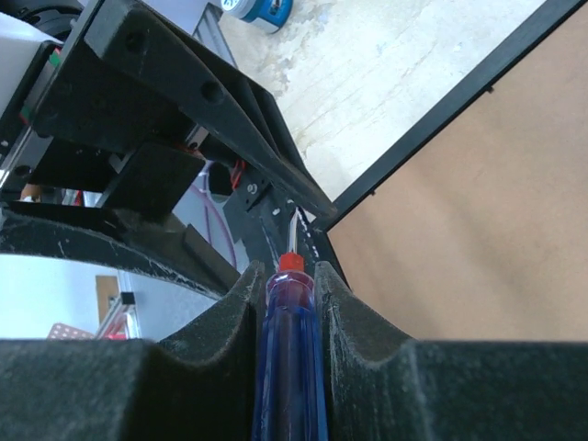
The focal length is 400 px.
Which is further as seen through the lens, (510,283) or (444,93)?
(444,93)

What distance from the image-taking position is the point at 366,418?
55mm

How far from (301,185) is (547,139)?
18.3 centimetres

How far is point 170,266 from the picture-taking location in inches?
7.50

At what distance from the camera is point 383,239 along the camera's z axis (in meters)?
0.35

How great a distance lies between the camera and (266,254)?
50.2 cm

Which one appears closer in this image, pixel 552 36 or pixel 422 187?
pixel 552 36

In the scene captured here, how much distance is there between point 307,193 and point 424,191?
0.567ft

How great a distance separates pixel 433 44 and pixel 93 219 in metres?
0.31

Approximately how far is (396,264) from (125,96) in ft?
0.82

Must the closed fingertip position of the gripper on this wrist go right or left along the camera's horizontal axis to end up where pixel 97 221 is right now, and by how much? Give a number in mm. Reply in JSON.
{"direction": "left", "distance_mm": 88}

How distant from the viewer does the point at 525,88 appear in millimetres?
270

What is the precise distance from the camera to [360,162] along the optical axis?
0.41 m

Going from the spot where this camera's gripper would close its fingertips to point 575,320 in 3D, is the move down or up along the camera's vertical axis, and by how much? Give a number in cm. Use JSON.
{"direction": "down", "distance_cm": 4.3}

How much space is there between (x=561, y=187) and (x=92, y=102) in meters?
0.27

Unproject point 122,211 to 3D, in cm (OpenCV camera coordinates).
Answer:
(-8.6, -0.4, 20.1)

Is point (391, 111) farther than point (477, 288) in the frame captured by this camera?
Yes

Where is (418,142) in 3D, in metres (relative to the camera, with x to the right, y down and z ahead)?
(0.102, -0.064, 0.327)

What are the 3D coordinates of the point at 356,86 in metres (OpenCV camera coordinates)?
(0.066, -0.139, 0.418)

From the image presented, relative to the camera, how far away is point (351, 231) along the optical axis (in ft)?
1.25

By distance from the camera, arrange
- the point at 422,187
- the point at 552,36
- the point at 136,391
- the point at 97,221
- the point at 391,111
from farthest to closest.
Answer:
the point at 391,111 > the point at 422,187 > the point at 552,36 > the point at 97,221 > the point at 136,391

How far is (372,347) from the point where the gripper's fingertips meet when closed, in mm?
80

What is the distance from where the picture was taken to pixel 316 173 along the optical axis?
0.46m

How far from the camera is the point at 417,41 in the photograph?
1.194ft

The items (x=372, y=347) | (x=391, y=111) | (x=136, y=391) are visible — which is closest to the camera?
(x=136, y=391)

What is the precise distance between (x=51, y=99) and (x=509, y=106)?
0.28 meters

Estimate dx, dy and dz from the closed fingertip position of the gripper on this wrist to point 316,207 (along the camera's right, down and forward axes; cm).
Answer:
(1.1, -2.4, 3.7)
